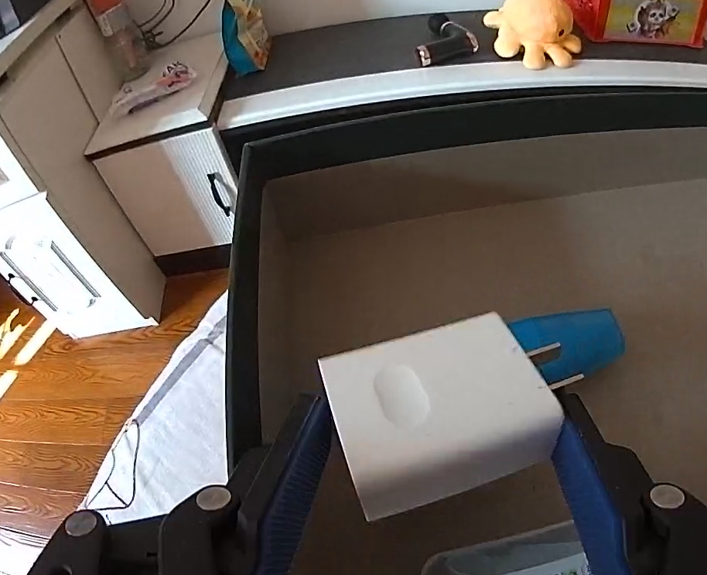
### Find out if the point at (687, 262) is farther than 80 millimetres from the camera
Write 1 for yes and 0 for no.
1

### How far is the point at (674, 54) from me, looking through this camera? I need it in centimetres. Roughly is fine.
about 81 centimetres

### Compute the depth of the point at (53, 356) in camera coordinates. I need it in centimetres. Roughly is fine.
about 112 centimetres

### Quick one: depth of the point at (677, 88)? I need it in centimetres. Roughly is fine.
about 77 centimetres

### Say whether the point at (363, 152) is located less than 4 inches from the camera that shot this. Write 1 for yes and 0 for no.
0

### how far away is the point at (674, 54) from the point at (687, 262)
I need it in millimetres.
about 1010 millimetres

